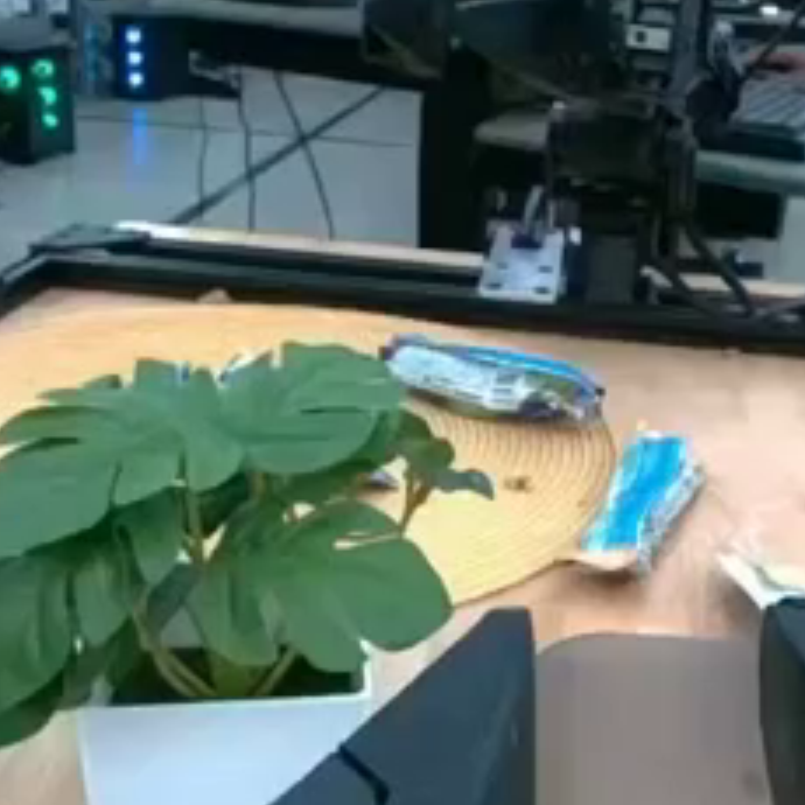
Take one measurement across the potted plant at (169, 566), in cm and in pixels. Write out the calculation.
Real size: about 10.8 cm
Opposite edges: (21, 741), (353, 352)
Apparent size = sqrt((353 - 21)^2 + (741 - 352)^2) = 511 px
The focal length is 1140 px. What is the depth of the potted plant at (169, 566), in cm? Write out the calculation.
Distance = focal length * real size / apparent size = 1140 * 10.8 / 511 = 24.1 cm
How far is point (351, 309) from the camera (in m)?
0.729
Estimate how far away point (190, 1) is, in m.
1.217
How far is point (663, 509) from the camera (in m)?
0.476
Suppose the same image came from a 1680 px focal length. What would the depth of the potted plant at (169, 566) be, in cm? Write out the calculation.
Distance = focal length * real size / apparent size = 1680 * 10.8 / 511 = 35.5 cm
